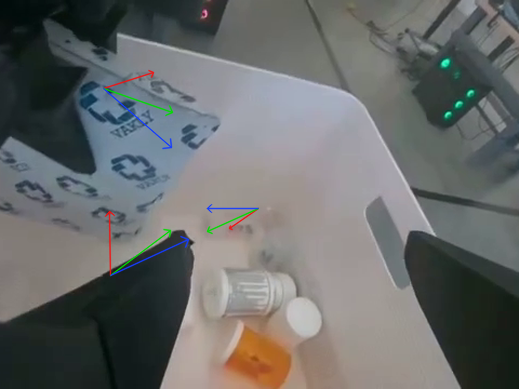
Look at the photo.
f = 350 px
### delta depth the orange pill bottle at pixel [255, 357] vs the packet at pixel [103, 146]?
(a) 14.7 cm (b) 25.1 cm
a

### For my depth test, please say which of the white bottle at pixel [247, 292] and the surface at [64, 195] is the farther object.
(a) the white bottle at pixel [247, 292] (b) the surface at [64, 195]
a

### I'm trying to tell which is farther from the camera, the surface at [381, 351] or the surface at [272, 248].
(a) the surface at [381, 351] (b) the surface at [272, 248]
b

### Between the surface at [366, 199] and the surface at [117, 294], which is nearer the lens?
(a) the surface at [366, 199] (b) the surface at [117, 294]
b

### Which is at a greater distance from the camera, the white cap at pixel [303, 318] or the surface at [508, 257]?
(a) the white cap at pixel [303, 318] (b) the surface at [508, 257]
b

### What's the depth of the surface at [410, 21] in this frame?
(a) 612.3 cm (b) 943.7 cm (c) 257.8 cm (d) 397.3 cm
d

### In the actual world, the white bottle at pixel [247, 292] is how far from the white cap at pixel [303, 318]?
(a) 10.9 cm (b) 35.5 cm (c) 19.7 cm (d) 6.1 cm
d

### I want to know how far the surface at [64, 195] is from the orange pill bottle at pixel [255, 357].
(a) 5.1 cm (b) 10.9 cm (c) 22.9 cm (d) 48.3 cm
c

